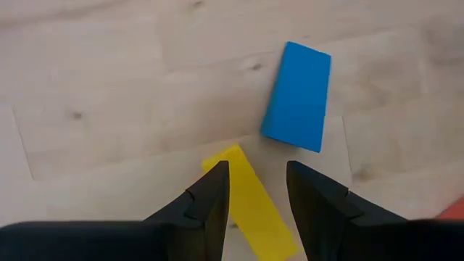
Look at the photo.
Determine whether the thin blue block is narrower than 0.01 m.
=> no
Camera-to-thin blue block range? I need it in m. Round it.
=> 0.13 m
